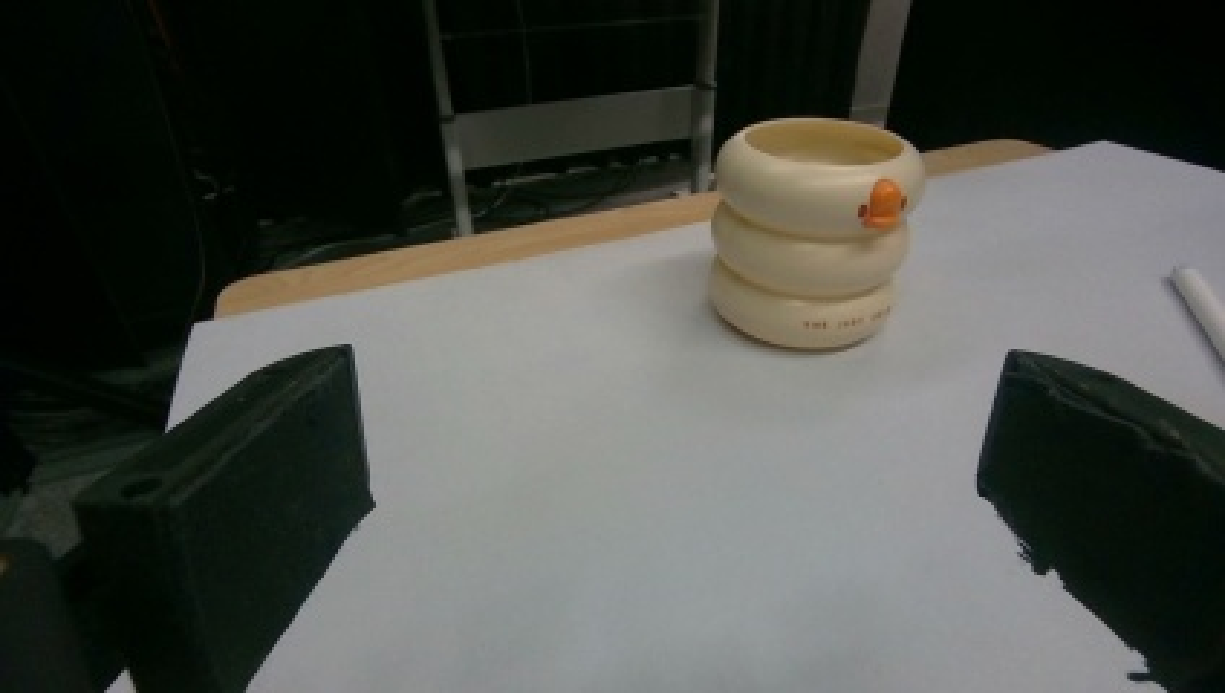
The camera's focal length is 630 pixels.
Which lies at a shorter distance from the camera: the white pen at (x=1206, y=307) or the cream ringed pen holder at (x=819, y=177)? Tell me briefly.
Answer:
The cream ringed pen holder sits closer.
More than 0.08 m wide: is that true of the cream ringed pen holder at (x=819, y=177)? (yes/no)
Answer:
Yes
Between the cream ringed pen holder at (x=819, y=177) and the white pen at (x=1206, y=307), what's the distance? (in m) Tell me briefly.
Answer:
Approximately 0.25 m.
